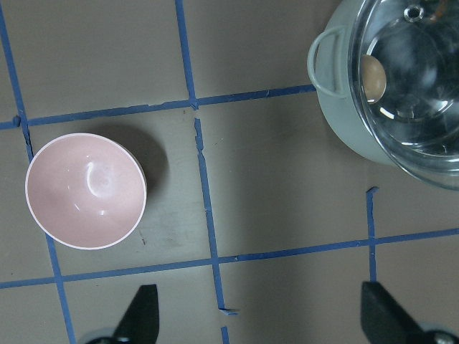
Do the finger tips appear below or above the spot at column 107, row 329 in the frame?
The finger tips appear above the spot at column 107, row 329 in the frame.
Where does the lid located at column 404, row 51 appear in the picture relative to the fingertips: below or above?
In the picture, the lid located at column 404, row 51 is above the fingertips.
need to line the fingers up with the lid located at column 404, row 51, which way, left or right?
Looks like right.
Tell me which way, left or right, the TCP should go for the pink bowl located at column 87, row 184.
The answer is left.
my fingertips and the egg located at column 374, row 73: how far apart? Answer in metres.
Distance is 0.32 metres.
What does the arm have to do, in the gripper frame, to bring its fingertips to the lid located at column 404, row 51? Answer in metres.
It's 0.20 metres to the right, 0.18 metres up and 0.28 metres forward.
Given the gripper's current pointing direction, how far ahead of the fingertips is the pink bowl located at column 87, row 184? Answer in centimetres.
31 centimetres or so.
